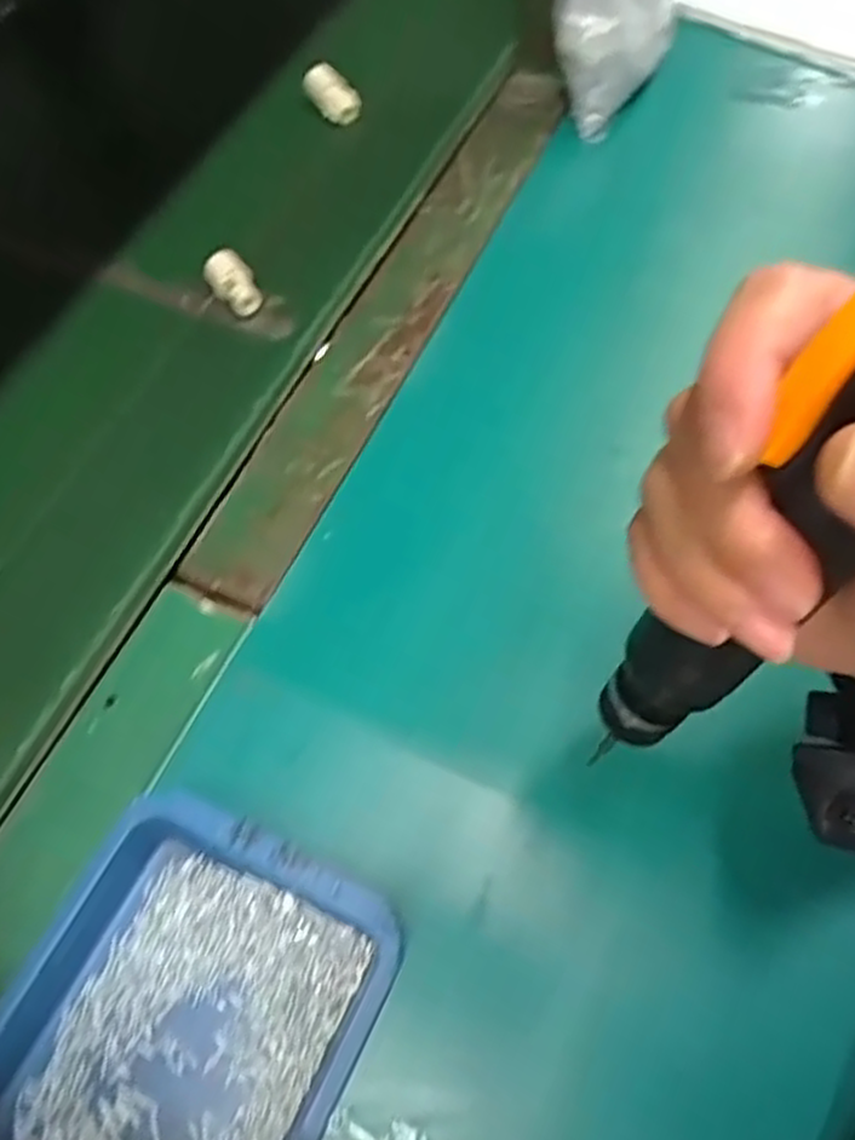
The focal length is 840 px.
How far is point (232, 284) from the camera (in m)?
0.482
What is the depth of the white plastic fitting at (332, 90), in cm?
58.6
